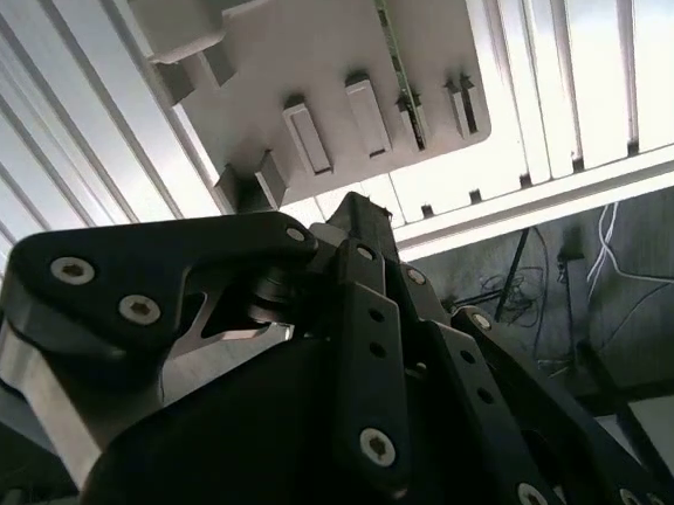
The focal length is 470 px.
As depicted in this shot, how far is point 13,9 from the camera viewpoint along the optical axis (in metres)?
0.309

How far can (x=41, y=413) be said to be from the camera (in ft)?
0.243

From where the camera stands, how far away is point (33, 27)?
31.5 cm

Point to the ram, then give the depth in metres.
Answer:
(393,61), 0.309 metres

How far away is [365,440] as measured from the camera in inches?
2.62

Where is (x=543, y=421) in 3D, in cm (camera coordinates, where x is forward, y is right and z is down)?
(10.1, 4.5, 3.7)

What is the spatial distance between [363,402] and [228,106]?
30.3cm

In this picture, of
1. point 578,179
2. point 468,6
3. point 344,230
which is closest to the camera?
point 344,230

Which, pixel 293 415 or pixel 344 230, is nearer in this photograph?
pixel 293 415

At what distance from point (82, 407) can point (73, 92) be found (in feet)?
1.133

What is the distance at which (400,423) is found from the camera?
0.073 meters

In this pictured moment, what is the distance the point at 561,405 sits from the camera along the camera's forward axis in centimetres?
10.1

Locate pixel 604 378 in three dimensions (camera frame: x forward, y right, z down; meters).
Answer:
(1.542, 0.886, 0.417)

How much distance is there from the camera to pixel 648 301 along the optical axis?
145.5 centimetres

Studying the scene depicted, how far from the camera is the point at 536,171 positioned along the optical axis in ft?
1.183

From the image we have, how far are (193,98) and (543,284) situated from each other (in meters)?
1.345

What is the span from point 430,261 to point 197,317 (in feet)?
4.392

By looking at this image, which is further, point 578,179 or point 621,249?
point 621,249
